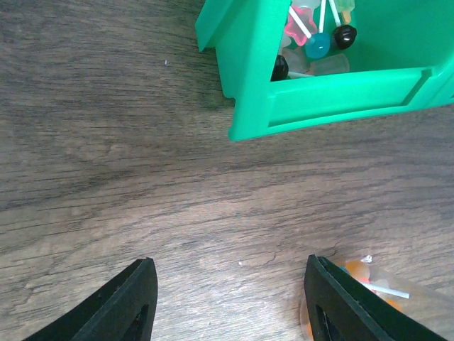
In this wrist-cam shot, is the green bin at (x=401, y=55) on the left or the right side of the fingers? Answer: right
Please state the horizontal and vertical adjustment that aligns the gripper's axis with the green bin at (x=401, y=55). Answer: right: 9.8 cm, up: 6.6 cm
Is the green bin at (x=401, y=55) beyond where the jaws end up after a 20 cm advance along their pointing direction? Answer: no
